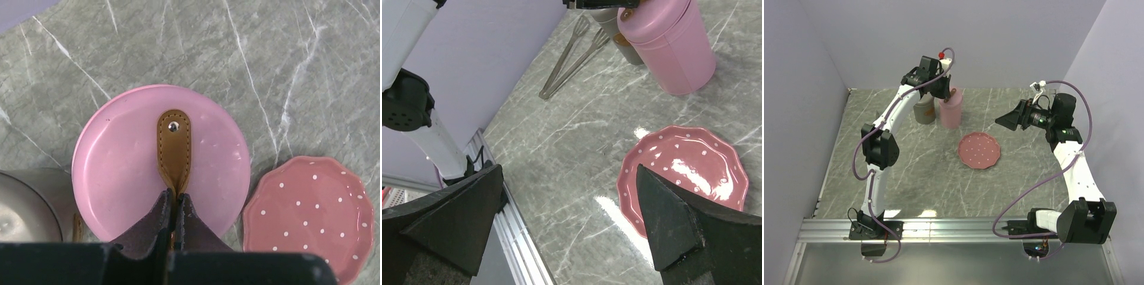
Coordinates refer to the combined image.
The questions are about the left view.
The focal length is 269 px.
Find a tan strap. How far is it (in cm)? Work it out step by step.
Position in the image: (175, 145)
Edges: (157, 153), (191, 153)
Size in pixels = 191 - 157 = 34 px
True size ≈ 1.8 cm
Depth = focal length · true size / size in pixels = 269 · 1.8 / 34 = 14.2 cm
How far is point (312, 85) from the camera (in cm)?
37.7
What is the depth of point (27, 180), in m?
0.18
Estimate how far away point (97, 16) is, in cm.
31.9
